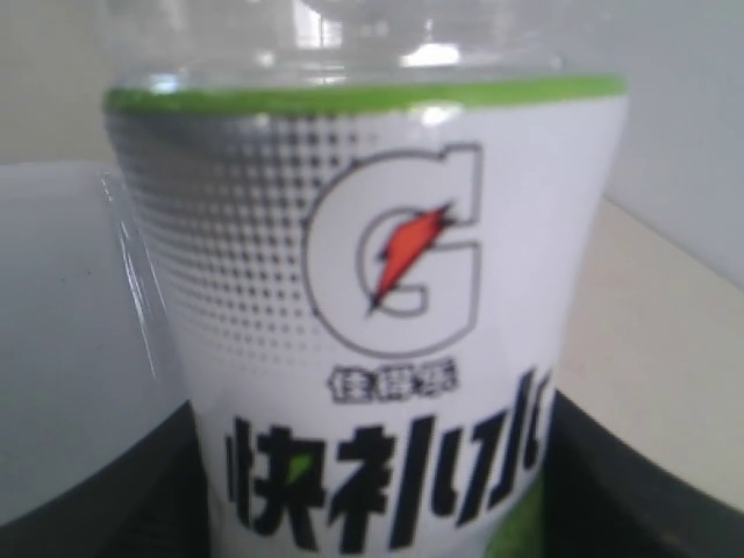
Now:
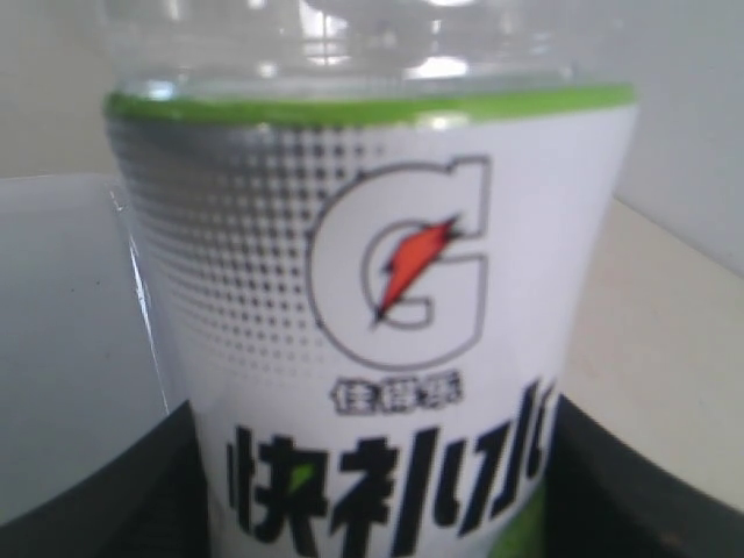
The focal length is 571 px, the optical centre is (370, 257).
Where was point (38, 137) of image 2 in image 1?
[29, 123]
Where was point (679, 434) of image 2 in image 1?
[669, 435]
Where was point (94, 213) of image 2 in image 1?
[86, 201]
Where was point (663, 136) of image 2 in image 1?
[657, 139]
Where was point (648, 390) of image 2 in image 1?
[638, 391]
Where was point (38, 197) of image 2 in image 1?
[28, 183]
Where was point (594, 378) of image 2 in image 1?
[586, 378]
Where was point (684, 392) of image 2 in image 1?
[674, 394]
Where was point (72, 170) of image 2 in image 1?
[63, 157]
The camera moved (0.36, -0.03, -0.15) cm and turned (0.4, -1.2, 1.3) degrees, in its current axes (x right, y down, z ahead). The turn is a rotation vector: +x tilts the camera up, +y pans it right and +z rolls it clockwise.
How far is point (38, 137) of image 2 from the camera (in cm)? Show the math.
In image 1: (29, 123)
Lens distortion: small
Corrected for the turn = (29, 123) rotated by (-0.4, 1.2, -1.3) degrees = (43, 136)
Shift in x = 43 - 38 = 5 px, too small to triangulate
Depth by eye ~ 35.0 cm
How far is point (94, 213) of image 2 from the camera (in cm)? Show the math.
In image 1: (86, 201)
Lens distortion: small
Corrected for the turn = (86, 201) rotated by (-0.4, 1.2, -1.3) degrees = (100, 212)
Shift in x = 100 - 94 = 6 px, too small to triangulate
Depth by eye ~ 29.7 cm
